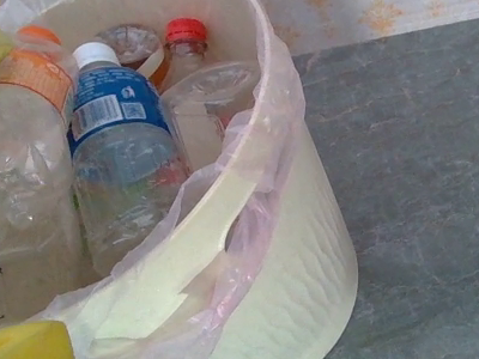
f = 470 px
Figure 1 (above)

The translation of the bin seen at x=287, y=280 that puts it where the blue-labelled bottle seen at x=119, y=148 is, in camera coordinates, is 9.1 centimetres to the left, 8.2 centimetres up and 4.2 centimetres back.
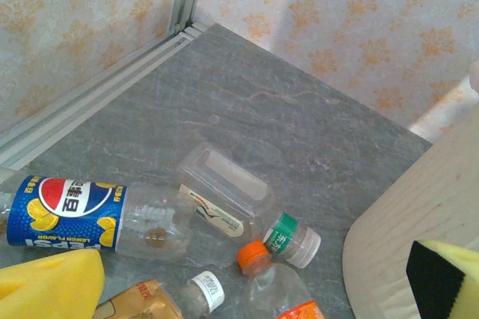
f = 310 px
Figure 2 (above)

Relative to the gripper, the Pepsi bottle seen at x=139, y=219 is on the left.
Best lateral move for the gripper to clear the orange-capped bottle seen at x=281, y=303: left.
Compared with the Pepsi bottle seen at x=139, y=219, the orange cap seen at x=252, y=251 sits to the right in the photo.
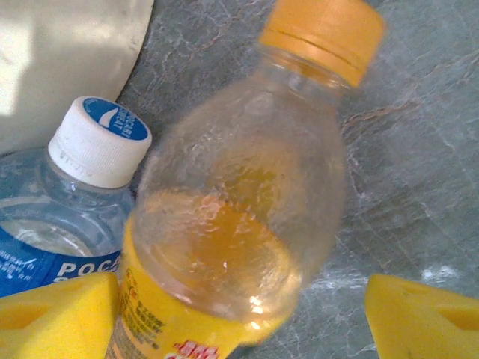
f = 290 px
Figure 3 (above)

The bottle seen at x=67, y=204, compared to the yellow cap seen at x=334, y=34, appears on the left side in the image.
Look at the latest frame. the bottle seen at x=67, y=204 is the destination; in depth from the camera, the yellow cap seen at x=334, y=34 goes farther
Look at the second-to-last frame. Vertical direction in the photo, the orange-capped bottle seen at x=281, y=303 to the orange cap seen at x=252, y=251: up.
